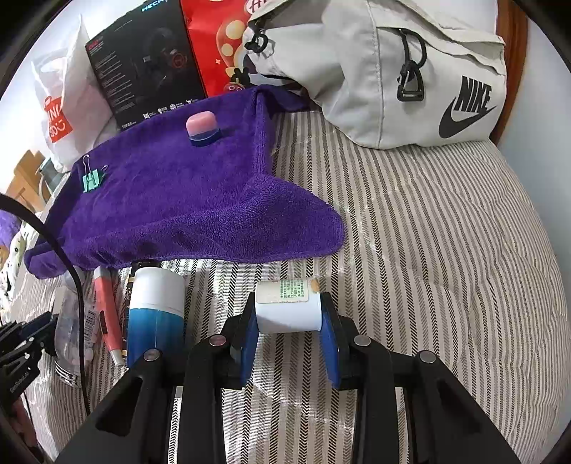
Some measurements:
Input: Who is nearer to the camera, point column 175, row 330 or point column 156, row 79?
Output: Point column 175, row 330.
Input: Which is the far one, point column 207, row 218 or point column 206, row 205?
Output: Point column 206, row 205.
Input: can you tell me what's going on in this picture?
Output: a black gripper is at a small white object on a striped surface, with a purple bin, a pale backpack and some other bits and pieces around it.
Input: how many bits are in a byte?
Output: eight bits
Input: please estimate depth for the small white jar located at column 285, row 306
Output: 9.9 cm.
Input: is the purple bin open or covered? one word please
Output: open
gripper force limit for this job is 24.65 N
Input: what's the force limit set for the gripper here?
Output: 24.65 N
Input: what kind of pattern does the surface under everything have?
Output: it has thin grey and dark stripes running along it.
